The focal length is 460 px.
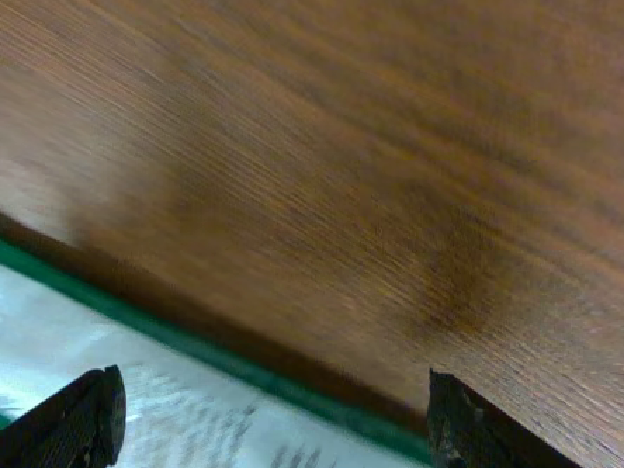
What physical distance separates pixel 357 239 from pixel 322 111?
32mm

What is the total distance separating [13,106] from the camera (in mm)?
131

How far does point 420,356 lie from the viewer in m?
0.11

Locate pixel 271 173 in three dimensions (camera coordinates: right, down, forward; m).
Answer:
(-0.010, -0.015, 0.116)

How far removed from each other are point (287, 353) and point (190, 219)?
4.5cm

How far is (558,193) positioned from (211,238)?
0.271 ft

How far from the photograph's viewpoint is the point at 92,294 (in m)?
0.13

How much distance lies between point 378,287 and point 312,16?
0.220 feet

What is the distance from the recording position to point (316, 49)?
109 mm

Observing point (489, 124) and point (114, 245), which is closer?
point (489, 124)

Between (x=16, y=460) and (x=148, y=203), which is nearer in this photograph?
(x=16, y=460)

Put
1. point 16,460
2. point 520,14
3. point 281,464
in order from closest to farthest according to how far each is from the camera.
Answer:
point 16,460, point 520,14, point 281,464

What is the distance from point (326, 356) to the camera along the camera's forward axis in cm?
12.0

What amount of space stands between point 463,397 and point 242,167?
0.07m

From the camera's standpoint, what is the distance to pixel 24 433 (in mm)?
63

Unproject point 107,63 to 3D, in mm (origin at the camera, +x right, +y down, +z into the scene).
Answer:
(-57, -48, 122)

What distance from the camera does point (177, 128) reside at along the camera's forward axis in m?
0.12

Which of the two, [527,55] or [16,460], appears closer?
[16,460]

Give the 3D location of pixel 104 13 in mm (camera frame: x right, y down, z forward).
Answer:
(-57, -61, 120)

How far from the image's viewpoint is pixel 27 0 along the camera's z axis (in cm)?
12.5

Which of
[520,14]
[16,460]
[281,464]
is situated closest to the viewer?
[16,460]

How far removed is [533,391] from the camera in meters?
0.11

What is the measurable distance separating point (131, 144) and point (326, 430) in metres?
0.09
